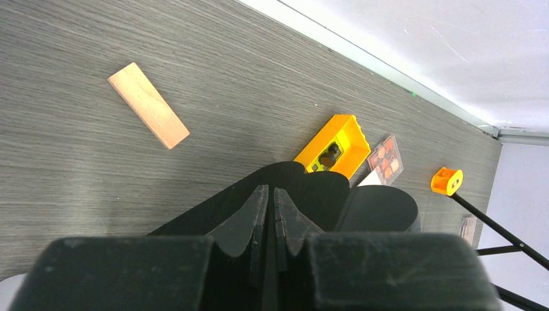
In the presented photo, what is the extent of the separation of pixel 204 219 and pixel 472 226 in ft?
2.31

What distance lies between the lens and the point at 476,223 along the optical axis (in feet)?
2.36

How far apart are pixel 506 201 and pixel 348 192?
0.78 meters

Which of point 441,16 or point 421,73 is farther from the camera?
point 421,73

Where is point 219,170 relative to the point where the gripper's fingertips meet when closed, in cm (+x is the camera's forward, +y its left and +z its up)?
(14.7, 5.6, 0.4)

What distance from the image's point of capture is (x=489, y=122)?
26.97 inches

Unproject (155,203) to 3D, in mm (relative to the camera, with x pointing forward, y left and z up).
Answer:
(264, 113, -43)

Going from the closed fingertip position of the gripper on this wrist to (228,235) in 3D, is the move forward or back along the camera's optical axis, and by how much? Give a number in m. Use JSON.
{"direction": "back", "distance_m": 0.069}

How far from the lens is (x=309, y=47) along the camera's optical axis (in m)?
0.34

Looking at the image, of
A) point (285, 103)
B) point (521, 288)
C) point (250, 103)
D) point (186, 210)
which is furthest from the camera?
point (521, 288)

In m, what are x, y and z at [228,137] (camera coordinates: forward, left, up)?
(0.297, 0.049, 0.021)

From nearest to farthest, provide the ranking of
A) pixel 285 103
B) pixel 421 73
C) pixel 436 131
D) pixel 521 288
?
1. pixel 285 103
2. pixel 421 73
3. pixel 436 131
4. pixel 521 288

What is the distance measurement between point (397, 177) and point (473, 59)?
0.21 metres

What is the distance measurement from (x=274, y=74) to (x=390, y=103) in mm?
224

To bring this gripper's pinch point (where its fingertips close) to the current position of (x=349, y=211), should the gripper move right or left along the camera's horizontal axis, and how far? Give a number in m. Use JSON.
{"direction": "right", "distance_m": 0.053}

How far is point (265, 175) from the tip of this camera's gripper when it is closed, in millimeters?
169

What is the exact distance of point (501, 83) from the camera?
1.450 feet

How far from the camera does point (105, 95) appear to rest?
22.9 cm

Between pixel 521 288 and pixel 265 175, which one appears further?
pixel 521 288

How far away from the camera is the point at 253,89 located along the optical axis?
11.99 inches

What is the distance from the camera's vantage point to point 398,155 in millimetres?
462

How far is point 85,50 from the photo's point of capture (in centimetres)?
21.7

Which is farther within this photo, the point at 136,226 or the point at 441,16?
the point at 441,16

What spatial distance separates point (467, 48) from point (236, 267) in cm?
42.6

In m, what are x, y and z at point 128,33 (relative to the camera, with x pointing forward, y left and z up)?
(0.232, 0.122, 0.104)

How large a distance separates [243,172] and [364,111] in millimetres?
211

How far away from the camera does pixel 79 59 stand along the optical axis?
0.709 ft
